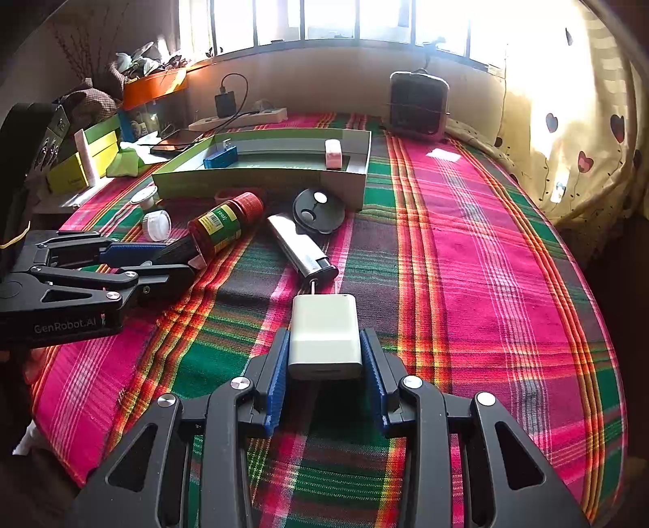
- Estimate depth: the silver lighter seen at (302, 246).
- 17 cm
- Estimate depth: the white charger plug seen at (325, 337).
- 11 cm
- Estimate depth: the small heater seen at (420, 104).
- 35 cm
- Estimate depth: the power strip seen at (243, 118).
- 49 cm
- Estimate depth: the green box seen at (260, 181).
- 21 cm
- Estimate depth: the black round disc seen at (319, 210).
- 19 cm
